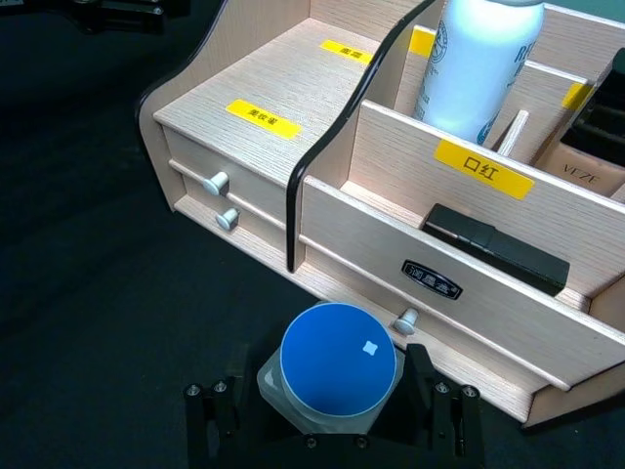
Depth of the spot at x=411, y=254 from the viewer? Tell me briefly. About 18 centimetres from the camera.
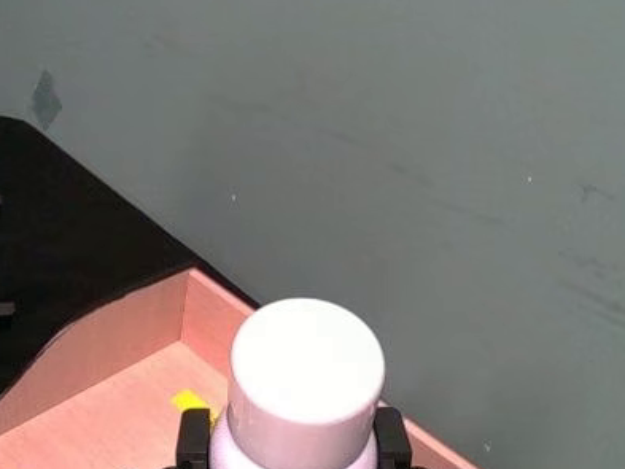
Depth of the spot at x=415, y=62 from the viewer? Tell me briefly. About 42 centimetres from the camera.
